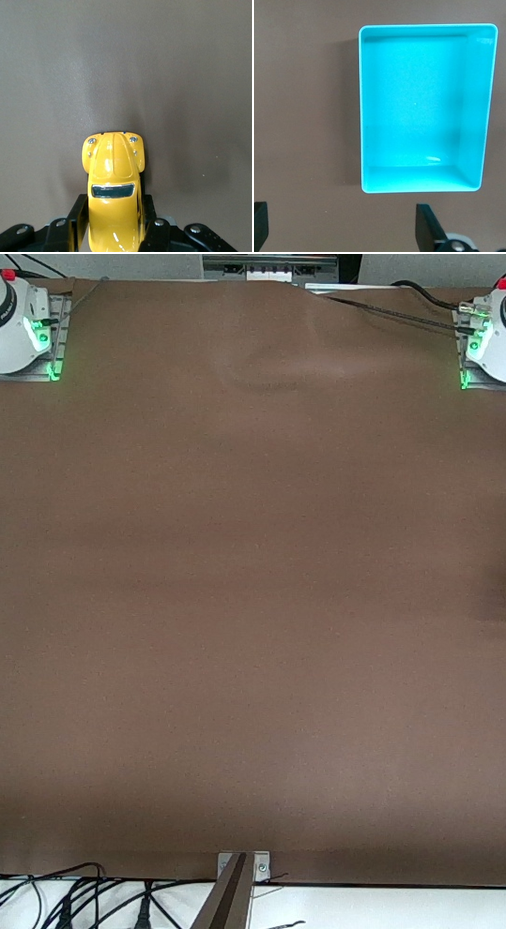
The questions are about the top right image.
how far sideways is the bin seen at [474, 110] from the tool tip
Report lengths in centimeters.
24.0 cm right.
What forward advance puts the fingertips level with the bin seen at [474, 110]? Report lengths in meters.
0.337 m.
